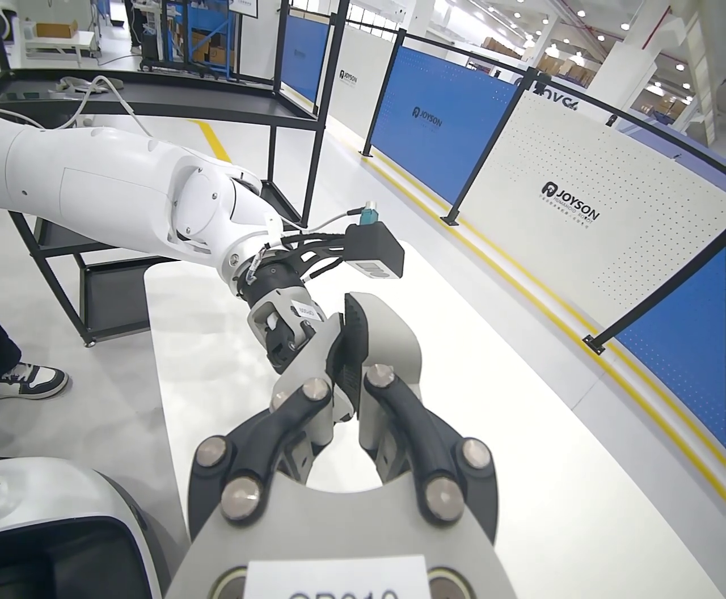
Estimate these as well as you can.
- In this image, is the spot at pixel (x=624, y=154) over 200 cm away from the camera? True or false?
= False
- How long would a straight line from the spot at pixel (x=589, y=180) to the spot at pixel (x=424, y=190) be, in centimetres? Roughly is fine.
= 103
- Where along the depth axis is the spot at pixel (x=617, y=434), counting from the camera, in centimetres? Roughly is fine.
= 119
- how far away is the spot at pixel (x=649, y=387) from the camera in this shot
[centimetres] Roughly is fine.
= 137
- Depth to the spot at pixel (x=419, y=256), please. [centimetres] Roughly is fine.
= 66
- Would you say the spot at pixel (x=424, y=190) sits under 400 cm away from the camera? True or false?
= True
